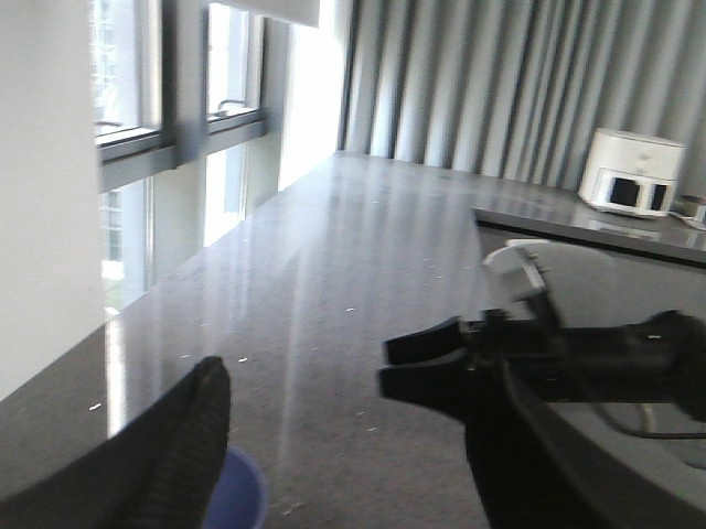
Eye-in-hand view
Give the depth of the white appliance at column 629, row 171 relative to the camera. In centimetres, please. Around 189.7 cm
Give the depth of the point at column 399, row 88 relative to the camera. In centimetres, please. Around 219.1 cm
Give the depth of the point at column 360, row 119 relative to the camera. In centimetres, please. Around 225.7 cm
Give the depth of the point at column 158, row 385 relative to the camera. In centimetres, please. Around 66.8 cm
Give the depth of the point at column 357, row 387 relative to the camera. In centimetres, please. Around 72.7 cm
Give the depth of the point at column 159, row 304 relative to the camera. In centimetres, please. Around 84.4 cm
